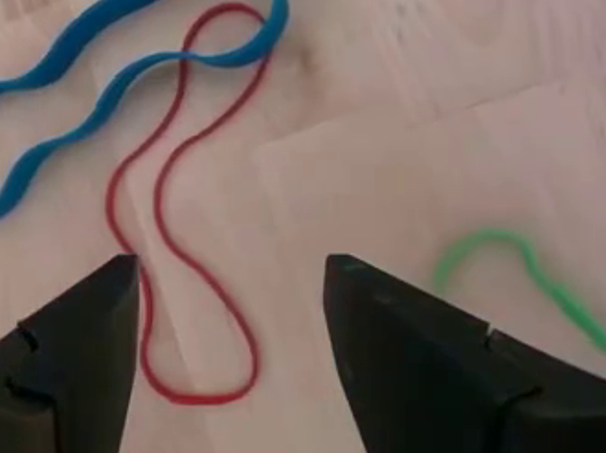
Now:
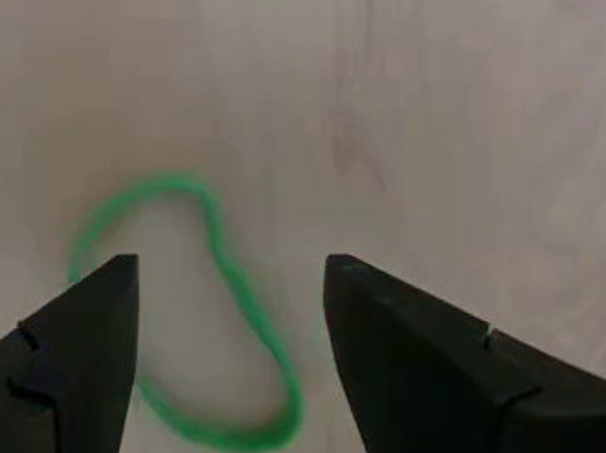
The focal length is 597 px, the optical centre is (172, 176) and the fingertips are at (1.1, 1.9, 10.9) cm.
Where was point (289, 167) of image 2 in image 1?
[581, 208]
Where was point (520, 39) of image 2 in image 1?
out of view
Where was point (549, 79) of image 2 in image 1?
out of view
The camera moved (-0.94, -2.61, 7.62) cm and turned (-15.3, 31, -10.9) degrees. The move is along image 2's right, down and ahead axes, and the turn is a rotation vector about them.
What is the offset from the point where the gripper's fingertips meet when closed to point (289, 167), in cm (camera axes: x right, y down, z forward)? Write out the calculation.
In image 1: (581, 208)
Lens distortion: small
Corrected for the turn = (581, 208) rotated by (15.3, -31, 10.9) degrees = (213, 89)
Shift in y = 89 − 167 = -78 px
Pixels from centre = 89 − 176 = -87 px
Depth = (focal length × move down − pixels from centre × move ahead) ÷ shift = (597 × (-2.61) − (-87) × 7.62) ÷ (-78) = (-1558.17 − (-662.94)) ÷ (-78) = -895.23 ÷ (-78) = 11.5 cm
Right of the camera = (x − centre x) × depth ÷ focal length = (289 − 172) × 11.5 ÷ 597 = 2.3 cm
Down from the camera = (y − centre y) × depth ÷ focal length = (167 − 176) × 11.5 ÷ 597 = -0.2 cm
From the fingertips = (right, down, depth) − fingertips = (2.3, -0.2, 11.5) − (1.1, 1.9, 10.9) = (1.2, -2.1, 0.6) cm
Between the fingers? maybe
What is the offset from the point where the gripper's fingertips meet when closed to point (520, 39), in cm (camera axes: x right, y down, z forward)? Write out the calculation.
In image 1: out of view, so can't triangulate
Depth ≈ 12.2 cm
Right of the camera = (x − centre x) × depth ÷ focal length = (520 − 172) × 12.2 ÷ 597 = 7.1 cm
Down from the camera = (y − centre y) × depth ÷ focal length = (39 − 176) × 12.2 ÷ 597 = -2.8 cm
From the fingertips = (right, down, depth) − fingertips = (7.1, -2.8, 12.2) − (1.1, 1.9, 10.9) = (6.0, -4.7, 1.3) cm
Between the fingers? no
